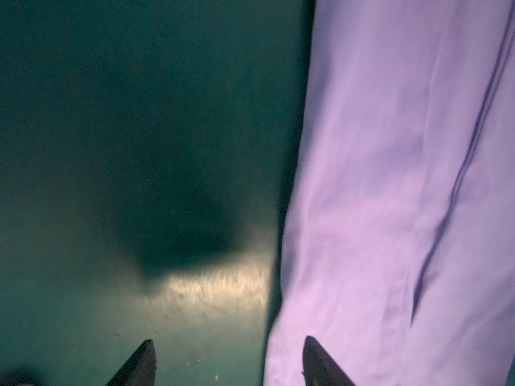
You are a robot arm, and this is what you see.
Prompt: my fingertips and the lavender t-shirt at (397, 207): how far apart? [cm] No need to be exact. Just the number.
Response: 13

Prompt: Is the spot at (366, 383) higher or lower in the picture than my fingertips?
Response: lower

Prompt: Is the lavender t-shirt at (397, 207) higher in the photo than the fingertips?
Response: yes

